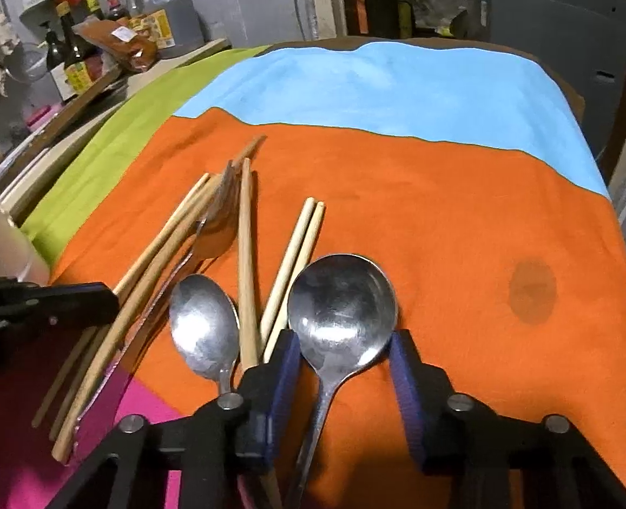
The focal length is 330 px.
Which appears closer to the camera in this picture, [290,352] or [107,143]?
[290,352]

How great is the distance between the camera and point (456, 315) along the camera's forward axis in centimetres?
11.8

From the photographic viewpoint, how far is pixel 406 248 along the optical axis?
143mm

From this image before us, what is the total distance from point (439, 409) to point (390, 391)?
0.031 metres

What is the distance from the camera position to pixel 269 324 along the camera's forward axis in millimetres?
132

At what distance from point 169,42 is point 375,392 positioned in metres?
0.764

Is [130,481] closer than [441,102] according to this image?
Yes

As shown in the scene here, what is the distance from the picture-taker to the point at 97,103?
1.544 ft

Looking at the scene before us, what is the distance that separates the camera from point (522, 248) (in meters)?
0.127

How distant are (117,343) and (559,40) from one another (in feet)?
3.620

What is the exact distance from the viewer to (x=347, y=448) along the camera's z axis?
9.6 cm

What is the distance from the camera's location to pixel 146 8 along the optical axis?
1.727 ft

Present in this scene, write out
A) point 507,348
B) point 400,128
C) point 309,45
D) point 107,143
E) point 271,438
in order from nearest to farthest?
1. point 271,438
2. point 507,348
3. point 400,128
4. point 107,143
5. point 309,45

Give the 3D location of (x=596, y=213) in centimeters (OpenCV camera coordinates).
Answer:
(15.3, -2.3, 13.1)

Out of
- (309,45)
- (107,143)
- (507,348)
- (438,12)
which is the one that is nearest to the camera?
(507,348)

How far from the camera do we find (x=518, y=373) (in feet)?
0.317

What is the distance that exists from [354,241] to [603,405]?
13.0 centimetres

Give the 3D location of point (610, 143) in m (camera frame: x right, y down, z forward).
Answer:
(0.727, -0.277, 0.539)

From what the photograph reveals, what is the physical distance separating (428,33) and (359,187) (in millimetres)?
1734

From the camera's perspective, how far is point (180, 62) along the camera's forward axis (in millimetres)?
547

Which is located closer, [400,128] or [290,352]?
[290,352]

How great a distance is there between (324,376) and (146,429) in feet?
0.208

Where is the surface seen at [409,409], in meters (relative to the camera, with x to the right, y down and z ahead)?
(0.027, 0.044, 0.084)
